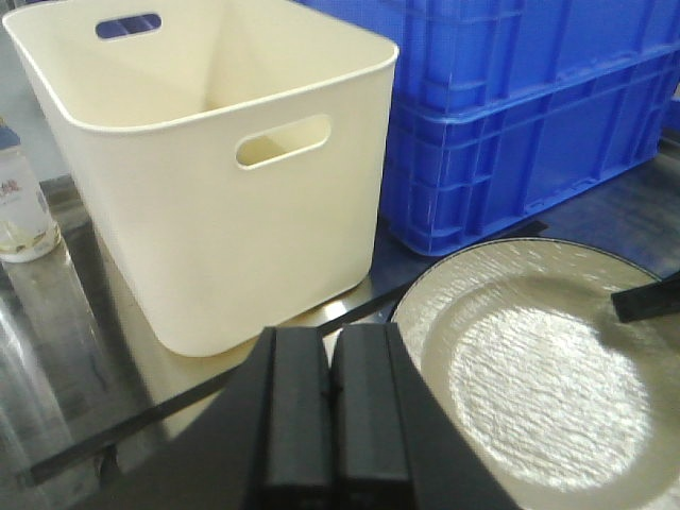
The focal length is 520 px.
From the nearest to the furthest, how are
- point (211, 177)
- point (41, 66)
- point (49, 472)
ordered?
1. point (211, 177)
2. point (49, 472)
3. point (41, 66)

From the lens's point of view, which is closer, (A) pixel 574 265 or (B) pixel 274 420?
(B) pixel 274 420

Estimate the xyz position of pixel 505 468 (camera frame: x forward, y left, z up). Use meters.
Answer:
(0.326, -0.110, -0.146)

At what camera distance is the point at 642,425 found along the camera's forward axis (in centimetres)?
34.9

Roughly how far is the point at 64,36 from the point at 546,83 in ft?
1.62

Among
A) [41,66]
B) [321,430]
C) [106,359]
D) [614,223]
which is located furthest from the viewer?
[614,223]

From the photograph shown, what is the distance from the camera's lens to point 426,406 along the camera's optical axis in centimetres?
8.6

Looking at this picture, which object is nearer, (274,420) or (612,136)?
(274,420)

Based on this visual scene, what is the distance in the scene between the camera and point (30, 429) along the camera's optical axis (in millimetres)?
410

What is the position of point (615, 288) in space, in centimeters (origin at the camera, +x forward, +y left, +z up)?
(40.8, -22.3, -4.4)

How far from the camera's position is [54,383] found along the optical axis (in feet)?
1.46

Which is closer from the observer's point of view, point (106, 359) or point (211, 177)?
point (211, 177)

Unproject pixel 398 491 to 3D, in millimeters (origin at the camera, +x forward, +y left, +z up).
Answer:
(69, -9, -34)

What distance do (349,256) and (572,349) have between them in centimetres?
19.7

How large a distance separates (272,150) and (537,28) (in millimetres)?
290

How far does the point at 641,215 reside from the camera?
61.5 cm

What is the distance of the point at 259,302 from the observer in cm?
44.4

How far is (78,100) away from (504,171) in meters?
0.47

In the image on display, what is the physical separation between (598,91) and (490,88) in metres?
0.17

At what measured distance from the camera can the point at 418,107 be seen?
1.553 feet

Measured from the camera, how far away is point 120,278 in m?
0.54

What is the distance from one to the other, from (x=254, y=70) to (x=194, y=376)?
1.149 feet

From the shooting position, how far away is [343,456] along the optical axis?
7.6 cm
